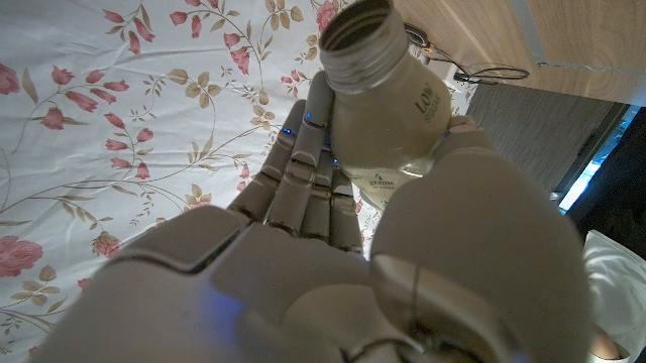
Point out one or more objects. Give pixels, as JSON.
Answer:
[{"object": "clear bottle", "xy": [389, 121]}]

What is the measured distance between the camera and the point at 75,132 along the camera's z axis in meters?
0.29

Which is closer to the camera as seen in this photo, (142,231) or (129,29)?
(129,29)

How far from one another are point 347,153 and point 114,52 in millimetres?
346

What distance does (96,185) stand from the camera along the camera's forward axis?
1.067 ft

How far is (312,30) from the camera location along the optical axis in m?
0.41

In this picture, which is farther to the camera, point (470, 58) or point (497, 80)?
point (497, 80)

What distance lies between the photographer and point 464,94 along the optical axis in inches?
31.27

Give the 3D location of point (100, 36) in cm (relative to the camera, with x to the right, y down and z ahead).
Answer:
(-26.4, -16.8, 26.9)

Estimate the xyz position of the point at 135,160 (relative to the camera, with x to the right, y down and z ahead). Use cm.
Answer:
(-28.0, -3.7, 34.1)

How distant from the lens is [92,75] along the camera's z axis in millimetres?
279

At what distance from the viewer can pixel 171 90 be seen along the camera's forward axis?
330mm

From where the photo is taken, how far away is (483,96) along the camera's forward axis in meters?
1.50

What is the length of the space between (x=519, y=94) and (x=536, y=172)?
1.519 feet

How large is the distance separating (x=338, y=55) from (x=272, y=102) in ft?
1.16

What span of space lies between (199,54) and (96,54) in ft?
0.38

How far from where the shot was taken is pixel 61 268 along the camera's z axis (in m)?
0.34

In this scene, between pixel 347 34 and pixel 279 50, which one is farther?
pixel 279 50
